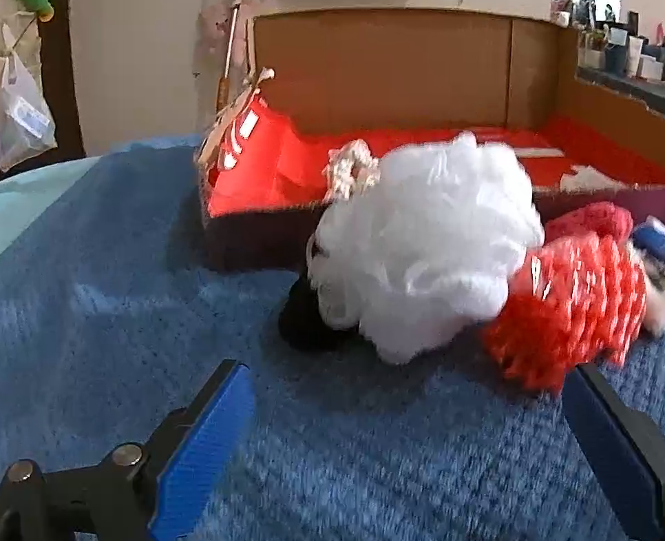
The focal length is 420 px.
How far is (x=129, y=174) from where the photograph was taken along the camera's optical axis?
15.25 inches

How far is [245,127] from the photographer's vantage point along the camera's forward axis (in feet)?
1.129

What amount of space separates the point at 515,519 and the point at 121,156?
0.497 meters

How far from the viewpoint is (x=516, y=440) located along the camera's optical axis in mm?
133

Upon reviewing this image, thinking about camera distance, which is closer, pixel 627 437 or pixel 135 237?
pixel 627 437

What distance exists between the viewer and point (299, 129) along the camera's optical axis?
1.455 ft

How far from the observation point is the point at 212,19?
45.41 inches

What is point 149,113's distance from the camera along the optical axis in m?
1.379

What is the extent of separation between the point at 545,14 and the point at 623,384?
147.5 centimetres

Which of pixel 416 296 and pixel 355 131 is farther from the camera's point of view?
pixel 355 131

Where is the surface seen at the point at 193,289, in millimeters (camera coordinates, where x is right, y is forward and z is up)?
(-75, 221, -10)

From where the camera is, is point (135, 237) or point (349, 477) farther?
point (135, 237)

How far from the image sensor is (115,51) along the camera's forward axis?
49.12 inches

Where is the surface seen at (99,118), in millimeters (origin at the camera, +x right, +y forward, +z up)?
(-921, 1386, 556)

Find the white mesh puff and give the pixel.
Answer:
[430,245]

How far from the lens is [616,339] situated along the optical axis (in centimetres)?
13.2

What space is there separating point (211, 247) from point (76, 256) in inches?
4.66

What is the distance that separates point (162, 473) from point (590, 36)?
5.287ft
